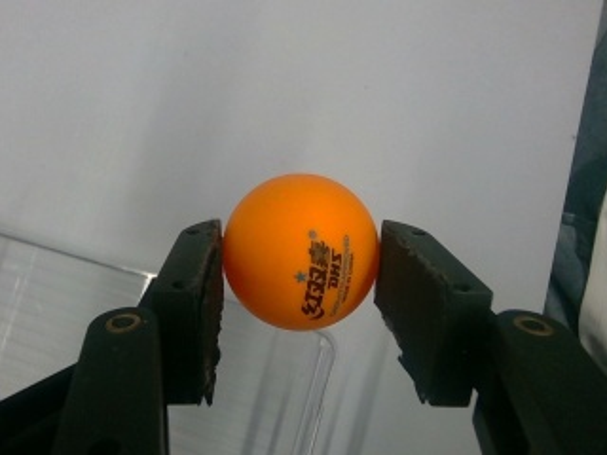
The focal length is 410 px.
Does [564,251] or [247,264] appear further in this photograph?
[564,251]

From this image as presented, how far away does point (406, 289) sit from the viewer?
0.086 m

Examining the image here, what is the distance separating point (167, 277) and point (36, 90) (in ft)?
0.967

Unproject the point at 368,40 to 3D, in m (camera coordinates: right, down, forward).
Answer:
(0.043, -0.125, 0.280)

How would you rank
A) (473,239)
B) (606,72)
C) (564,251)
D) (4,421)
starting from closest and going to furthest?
(4,421), (473,239), (564,251), (606,72)

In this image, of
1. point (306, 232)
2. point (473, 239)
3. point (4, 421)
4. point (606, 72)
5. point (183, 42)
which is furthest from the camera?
point (606, 72)

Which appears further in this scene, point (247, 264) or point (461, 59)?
point (461, 59)

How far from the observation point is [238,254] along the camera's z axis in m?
0.084

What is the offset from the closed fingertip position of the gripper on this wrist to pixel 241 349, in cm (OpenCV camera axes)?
(-3.8, 7.0, 14.4)

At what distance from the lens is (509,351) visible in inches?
2.53

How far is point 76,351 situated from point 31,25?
24.4 centimetres

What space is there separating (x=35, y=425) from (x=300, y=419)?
8.54 inches

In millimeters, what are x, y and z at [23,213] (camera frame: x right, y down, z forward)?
(-199, -10, 274)

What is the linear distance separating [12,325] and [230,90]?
0.221m

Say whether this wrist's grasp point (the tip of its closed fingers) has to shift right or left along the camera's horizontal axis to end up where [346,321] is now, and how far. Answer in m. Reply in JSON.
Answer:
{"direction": "right", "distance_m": 0.027}

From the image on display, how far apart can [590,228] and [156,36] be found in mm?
351

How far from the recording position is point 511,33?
0.276 metres

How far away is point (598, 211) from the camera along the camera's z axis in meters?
0.329

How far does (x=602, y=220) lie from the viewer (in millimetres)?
325

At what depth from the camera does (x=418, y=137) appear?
0.271 meters

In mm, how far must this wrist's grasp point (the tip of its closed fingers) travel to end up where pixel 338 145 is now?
171

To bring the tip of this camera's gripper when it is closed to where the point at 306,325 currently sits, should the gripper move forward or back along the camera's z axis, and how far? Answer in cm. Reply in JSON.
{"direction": "back", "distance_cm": 3.1}

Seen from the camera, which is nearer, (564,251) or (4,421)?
(4,421)

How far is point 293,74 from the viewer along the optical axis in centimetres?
27.9

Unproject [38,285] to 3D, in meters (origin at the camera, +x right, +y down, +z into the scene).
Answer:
(-0.182, 0.040, 0.266)

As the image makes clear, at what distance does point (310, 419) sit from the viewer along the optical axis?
252 mm

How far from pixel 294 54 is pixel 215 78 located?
0.057 meters
